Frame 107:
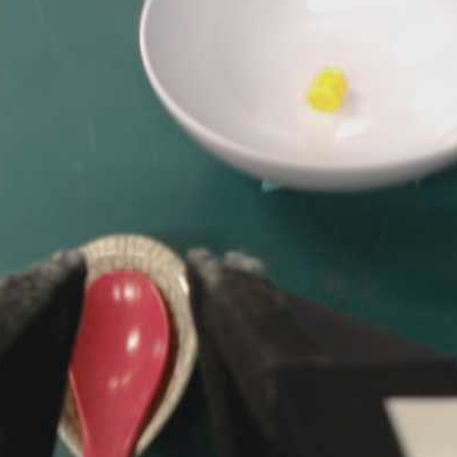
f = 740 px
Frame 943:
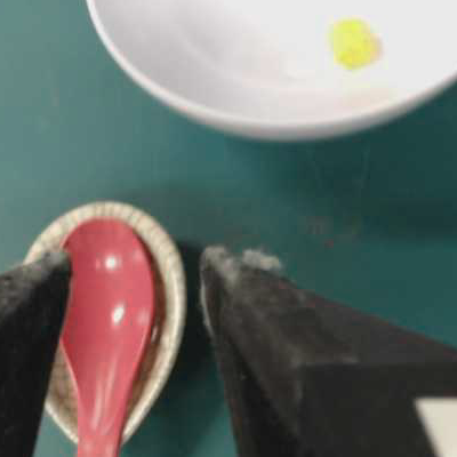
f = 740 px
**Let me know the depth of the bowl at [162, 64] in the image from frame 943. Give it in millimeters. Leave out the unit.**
272

